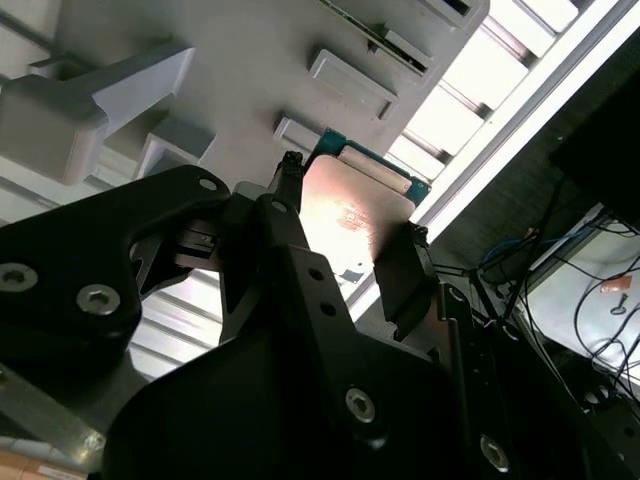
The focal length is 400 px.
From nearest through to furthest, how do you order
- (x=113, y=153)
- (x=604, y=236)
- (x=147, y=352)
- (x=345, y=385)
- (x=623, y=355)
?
1. (x=345, y=385)
2. (x=113, y=153)
3. (x=147, y=352)
4. (x=604, y=236)
5. (x=623, y=355)

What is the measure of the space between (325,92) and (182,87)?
0.093 metres

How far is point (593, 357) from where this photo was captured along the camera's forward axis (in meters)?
1.449

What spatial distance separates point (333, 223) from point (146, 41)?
0.606 feet

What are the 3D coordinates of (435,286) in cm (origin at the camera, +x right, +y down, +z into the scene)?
(3.6, 1.5, 12.2)

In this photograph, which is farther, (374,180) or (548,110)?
(548,110)

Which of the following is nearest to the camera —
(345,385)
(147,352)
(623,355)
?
(345,385)

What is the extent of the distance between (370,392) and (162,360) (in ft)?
1.312

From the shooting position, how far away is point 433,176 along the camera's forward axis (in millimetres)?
296

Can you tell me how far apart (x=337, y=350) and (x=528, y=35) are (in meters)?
0.260

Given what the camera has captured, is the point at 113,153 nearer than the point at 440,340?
No

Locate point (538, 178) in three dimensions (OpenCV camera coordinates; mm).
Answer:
(676, -183, 1209)

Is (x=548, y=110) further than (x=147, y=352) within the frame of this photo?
No

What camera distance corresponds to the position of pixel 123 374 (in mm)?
64

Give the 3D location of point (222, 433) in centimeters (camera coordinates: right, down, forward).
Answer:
(-1.4, 2.8, 5.7)

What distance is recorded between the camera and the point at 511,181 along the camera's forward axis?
1.215m

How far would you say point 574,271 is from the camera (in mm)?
1227

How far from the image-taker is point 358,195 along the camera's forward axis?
14.3cm

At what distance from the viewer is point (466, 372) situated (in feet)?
0.270

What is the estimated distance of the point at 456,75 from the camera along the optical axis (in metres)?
0.257

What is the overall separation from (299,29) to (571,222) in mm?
1173

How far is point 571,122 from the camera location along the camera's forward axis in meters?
1.110

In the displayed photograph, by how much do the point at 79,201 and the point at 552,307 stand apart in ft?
4.953
